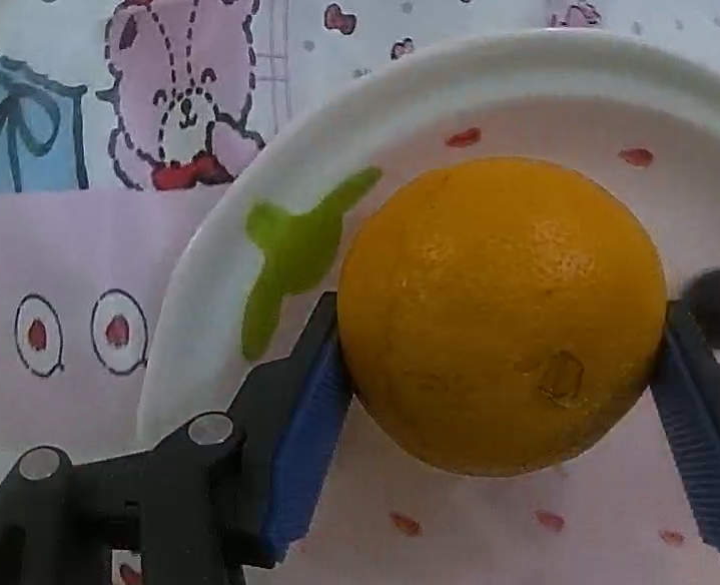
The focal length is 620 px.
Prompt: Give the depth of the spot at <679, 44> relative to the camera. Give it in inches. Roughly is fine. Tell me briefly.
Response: Along the camera's viewing axis, the spot at <679, 44> is 6 in out.

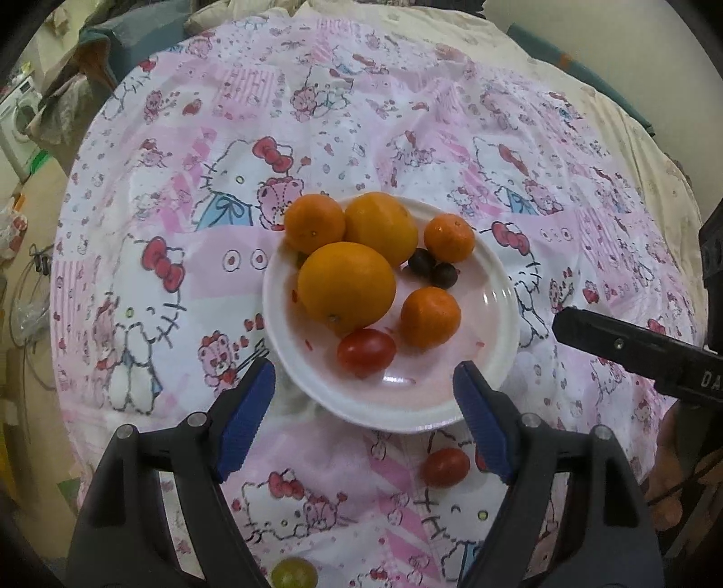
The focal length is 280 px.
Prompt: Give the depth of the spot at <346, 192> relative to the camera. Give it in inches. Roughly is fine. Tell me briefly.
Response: Along the camera's viewing axis, the spot at <346, 192> is 10 in out.

